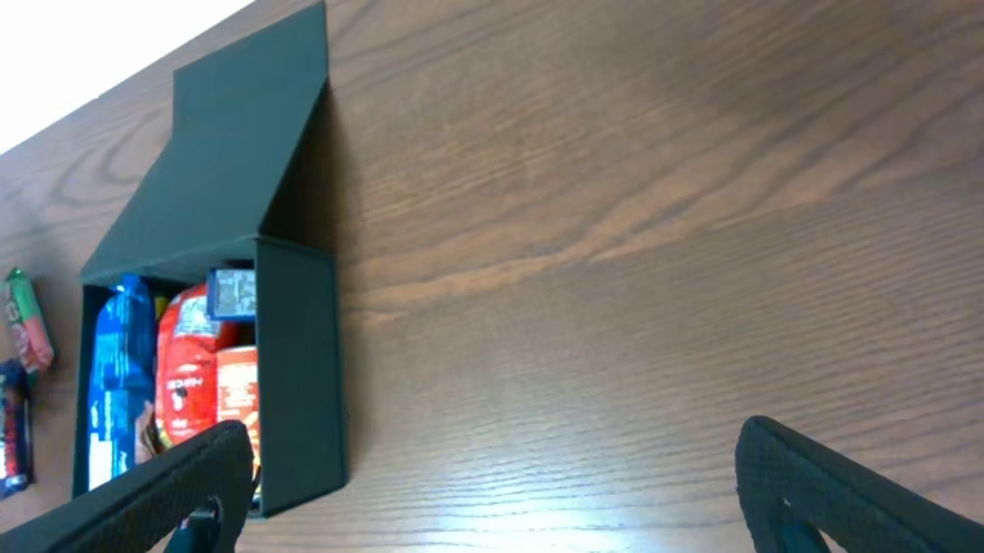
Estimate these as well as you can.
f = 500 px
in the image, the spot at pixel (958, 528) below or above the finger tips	below
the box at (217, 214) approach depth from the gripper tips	28.2 cm
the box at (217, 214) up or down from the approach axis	down
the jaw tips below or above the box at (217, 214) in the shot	below
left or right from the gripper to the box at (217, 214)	left
